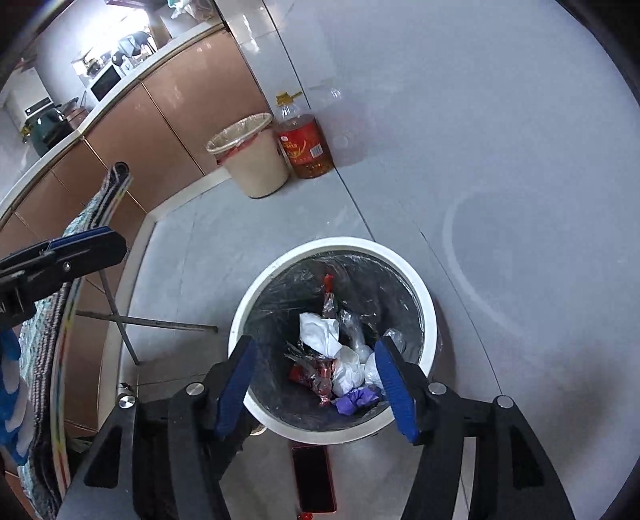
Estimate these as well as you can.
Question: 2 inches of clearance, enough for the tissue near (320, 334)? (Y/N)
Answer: N

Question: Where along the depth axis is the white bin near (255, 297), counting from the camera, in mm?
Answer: It's 332 millimetres away.

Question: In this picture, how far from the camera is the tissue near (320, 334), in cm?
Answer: The tissue near (320, 334) sits about 36.6 centimetres away.

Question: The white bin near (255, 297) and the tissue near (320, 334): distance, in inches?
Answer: approx 4.4 inches

